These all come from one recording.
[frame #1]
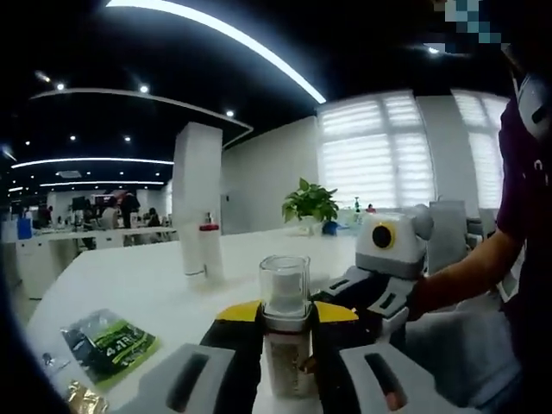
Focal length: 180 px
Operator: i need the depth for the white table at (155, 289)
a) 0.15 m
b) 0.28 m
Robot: b) 0.28 m
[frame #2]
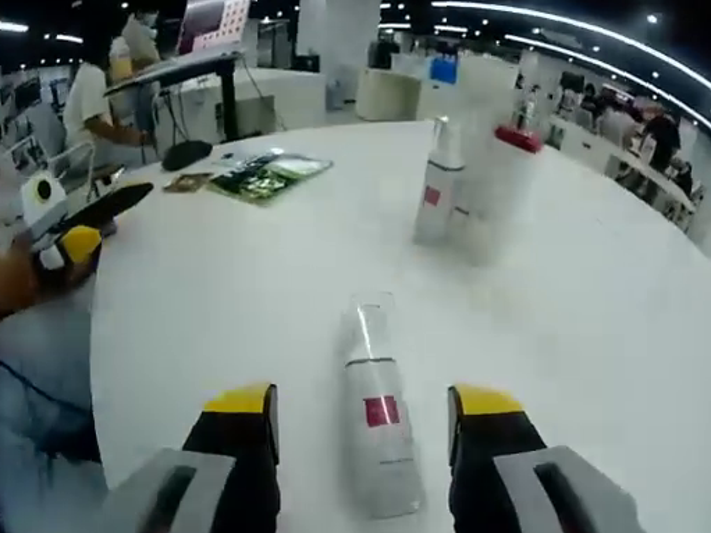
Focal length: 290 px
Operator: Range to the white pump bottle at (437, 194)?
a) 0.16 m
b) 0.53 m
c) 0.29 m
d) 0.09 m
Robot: c) 0.29 m
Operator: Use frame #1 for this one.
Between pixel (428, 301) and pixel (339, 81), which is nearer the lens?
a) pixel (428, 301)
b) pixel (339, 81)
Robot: a) pixel (428, 301)
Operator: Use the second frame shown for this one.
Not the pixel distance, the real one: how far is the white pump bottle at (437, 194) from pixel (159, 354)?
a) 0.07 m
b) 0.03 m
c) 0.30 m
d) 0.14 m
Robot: c) 0.30 m
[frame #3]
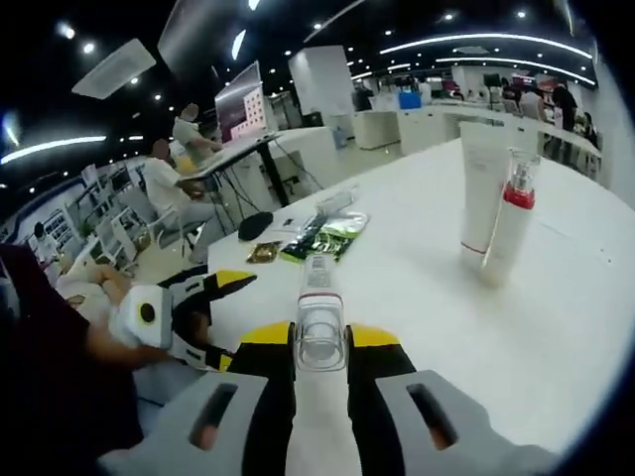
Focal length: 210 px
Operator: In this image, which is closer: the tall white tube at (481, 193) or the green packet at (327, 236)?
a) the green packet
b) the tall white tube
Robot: b) the tall white tube
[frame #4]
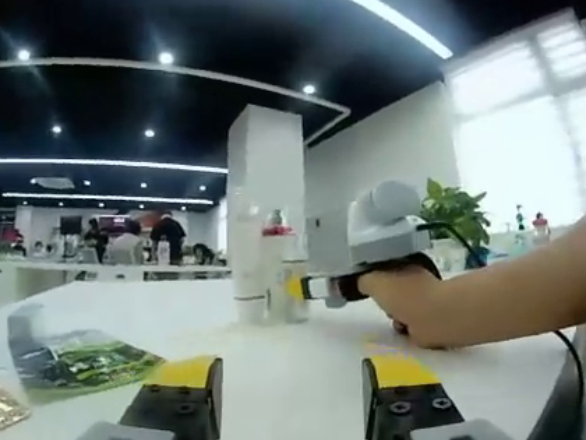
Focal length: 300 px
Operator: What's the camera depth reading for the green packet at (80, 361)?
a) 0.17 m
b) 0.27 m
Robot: a) 0.17 m
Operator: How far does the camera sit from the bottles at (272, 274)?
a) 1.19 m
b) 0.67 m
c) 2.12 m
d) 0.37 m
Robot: d) 0.37 m
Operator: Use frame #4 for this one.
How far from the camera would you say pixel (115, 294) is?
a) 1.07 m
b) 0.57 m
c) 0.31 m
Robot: b) 0.57 m
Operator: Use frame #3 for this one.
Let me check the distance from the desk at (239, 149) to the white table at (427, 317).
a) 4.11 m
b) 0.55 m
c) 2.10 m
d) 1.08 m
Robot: b) 0.55 m
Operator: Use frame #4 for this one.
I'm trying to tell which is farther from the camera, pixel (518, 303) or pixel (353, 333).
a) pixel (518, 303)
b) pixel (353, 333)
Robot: b) pixel (353, 333)
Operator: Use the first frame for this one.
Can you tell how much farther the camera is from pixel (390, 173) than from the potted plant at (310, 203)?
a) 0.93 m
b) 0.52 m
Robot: a) 0.93 m
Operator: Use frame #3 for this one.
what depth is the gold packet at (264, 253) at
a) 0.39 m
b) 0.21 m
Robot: a) 0.39 m
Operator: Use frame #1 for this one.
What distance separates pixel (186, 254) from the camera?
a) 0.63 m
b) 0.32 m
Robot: b) 0.32 m
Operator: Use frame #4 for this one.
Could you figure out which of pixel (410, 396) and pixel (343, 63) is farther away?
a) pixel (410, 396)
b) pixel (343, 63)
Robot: b) pixel (343, 63)
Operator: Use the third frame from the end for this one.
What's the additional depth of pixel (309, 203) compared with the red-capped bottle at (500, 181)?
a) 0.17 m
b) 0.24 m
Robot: b) 0.24 m
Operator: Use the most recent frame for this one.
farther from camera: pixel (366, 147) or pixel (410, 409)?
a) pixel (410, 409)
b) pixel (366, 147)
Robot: b) pixel (366, 147)
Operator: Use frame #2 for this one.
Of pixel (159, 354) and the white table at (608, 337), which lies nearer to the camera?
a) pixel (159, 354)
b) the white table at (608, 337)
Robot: a) pixel (159, 354)
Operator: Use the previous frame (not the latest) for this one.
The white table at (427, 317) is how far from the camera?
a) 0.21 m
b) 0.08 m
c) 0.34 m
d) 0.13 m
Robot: a) 0.21 m
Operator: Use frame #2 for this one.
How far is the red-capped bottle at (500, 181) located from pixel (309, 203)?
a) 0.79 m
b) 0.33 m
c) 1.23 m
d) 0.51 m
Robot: b) 0.33 m
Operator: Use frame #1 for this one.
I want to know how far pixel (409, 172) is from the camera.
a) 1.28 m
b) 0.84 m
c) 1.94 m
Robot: c) 1.94 m
